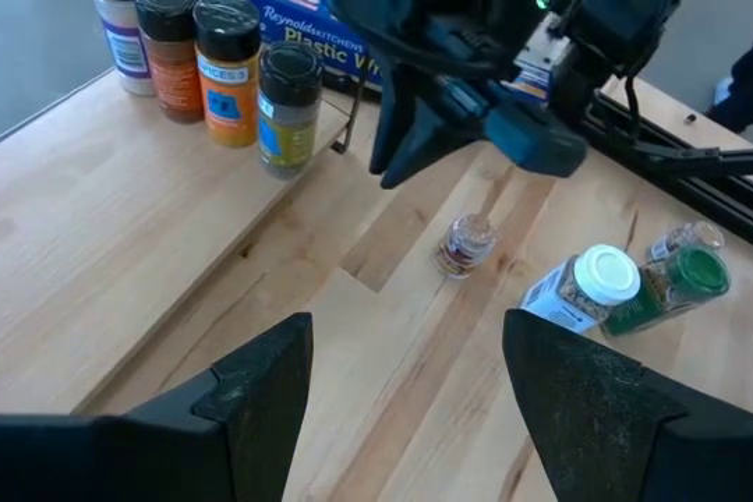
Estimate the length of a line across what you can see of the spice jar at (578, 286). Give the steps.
True size ≈ 5.0 cm
Endpoints: (561, 265), (604, 318)
Size in pixels = sqrt((604 - 561)^2 + (318 - 265)^2) = 68 px
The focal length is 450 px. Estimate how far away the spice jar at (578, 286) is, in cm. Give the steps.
Depth = focal length * true size / size in pixels = 450 * 5.0 / 68 = 33.1 cm
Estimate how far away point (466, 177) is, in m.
0.484
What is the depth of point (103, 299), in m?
0.311
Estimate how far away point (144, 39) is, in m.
0.331
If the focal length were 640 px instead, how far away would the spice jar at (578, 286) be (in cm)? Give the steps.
Depth = focal length * true size / size in pixels = 640 * 5.0 / 68 = 47.1 cm
